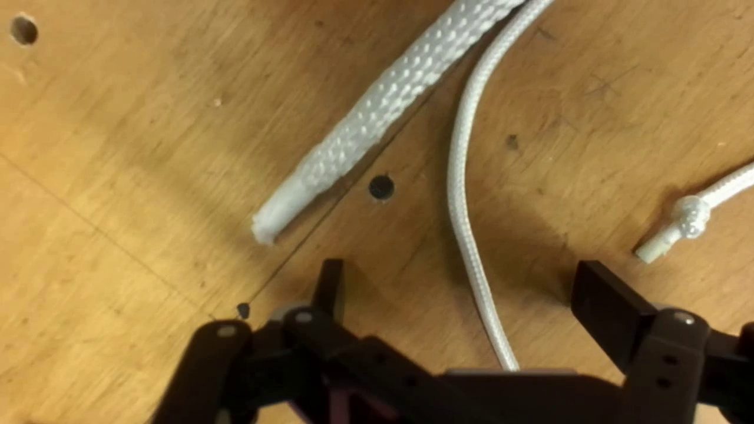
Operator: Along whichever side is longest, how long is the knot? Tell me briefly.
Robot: 15 mm end to end.
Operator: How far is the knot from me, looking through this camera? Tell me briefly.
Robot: It's roughly 149 mm from the lens.
